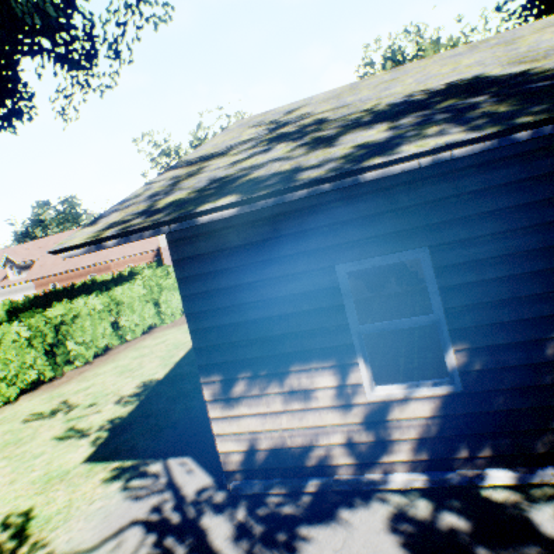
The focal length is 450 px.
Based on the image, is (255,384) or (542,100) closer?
(542,100)

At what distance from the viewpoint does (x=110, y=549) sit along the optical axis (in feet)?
18.9

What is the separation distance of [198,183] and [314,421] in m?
3.19

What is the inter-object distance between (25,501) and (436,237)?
24.2 feet

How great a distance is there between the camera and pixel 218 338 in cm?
584

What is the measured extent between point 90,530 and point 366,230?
17.2 ft

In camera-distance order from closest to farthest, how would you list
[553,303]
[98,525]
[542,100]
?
[542,100] → [553,303] → [98,525]

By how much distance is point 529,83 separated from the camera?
4.17 m

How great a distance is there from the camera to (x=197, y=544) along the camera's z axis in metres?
5.44

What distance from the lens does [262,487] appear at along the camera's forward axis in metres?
5.92

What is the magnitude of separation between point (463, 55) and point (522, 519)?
273 inches

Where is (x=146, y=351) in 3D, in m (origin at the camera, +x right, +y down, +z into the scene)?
(-4.55, 2.51, 16.00)

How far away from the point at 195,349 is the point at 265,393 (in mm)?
1060

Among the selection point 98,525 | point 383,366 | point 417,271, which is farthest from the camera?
point 417,271

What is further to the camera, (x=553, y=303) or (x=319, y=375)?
(x=319, y=375)

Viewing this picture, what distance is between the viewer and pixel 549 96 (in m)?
3.57

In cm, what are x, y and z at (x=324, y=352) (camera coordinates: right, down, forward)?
(56, 87, 543)

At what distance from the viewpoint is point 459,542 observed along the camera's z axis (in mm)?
4535

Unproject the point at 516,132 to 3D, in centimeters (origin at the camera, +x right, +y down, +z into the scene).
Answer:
(180, -109, 328)

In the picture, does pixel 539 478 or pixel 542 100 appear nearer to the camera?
pixel 542 100

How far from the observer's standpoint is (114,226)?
15.5ft

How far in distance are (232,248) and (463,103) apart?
304cm

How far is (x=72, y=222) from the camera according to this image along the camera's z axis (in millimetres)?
61548
